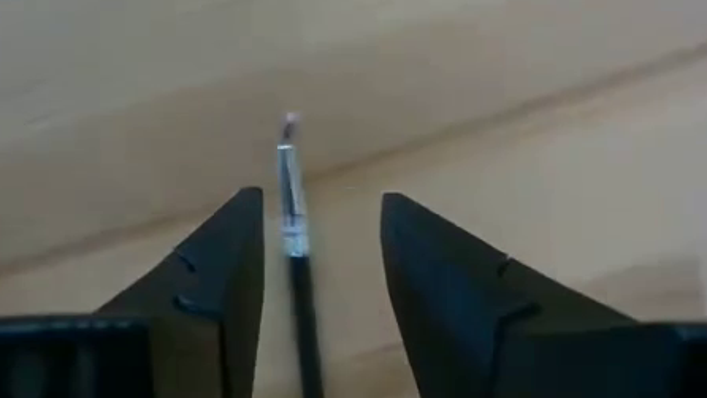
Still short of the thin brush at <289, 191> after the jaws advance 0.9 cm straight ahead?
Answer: Yes.
